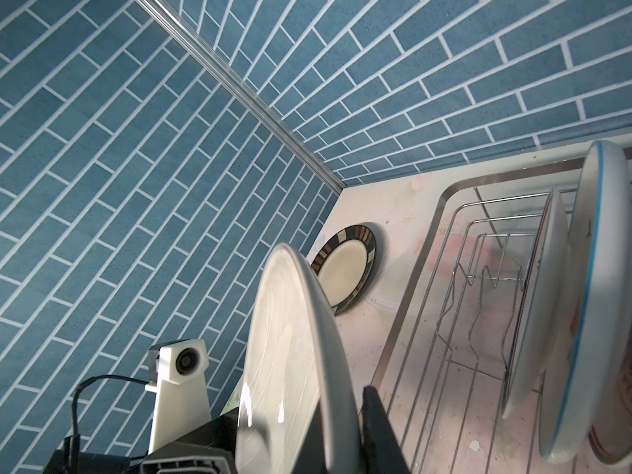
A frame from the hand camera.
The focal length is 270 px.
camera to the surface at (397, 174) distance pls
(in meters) Maybe 0.694 m.
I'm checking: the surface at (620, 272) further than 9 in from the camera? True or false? False.
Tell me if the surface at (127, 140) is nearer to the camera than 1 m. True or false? True.
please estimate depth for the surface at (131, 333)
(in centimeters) Close to 64.8 cm.
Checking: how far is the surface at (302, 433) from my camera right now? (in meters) Around 0.153 m.
